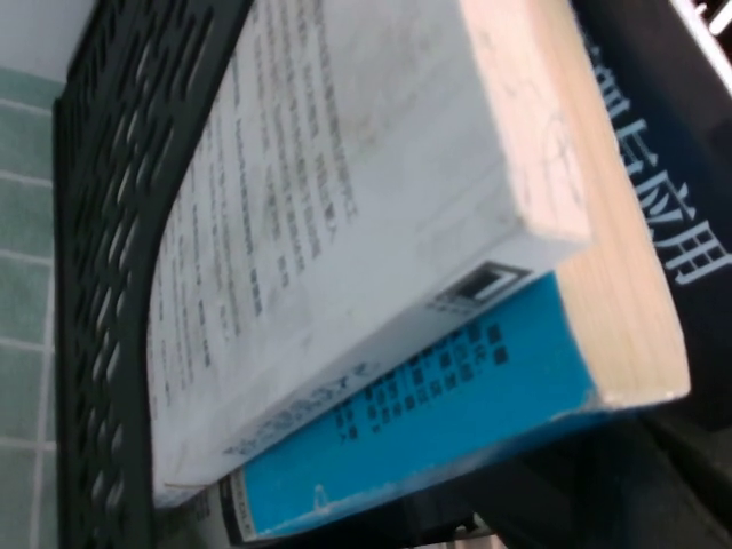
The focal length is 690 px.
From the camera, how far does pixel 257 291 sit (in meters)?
0.14

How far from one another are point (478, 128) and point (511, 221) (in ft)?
0.04

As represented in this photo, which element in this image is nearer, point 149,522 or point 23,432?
point 149,522

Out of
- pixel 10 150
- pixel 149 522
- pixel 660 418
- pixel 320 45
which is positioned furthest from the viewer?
pixel 10 150

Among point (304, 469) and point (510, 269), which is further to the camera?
point (304, 469)

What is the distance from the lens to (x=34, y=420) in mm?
293

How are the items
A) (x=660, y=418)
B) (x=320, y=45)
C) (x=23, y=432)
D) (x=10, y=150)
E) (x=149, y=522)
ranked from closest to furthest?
(x=660, y=418)
(x=320, y=45)
(x=149, y=522)
(x=23, y=432)
(x=10, y=150)

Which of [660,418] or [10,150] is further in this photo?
[10,150]

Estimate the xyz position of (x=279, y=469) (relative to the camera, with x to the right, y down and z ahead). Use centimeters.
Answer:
(-2.0, 4.1, 15.4)

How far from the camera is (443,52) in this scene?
93 mm

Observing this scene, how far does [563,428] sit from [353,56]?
6.7cm

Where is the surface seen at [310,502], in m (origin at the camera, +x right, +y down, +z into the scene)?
(-0.012, 0.044, 0.141)

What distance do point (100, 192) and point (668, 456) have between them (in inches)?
9.71

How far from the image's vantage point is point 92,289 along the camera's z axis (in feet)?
0.91

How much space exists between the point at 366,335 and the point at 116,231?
0.589ft

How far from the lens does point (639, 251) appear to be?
0.323 ft

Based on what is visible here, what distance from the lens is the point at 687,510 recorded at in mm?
82

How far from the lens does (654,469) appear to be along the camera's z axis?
0.09m

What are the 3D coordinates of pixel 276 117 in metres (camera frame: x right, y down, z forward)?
(-0.019, -0.033, 0.141)

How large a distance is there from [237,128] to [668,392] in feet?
0.36

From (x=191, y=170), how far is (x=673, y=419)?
0.449 ft

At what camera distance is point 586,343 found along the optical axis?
0.09 meters

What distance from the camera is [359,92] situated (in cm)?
11.2
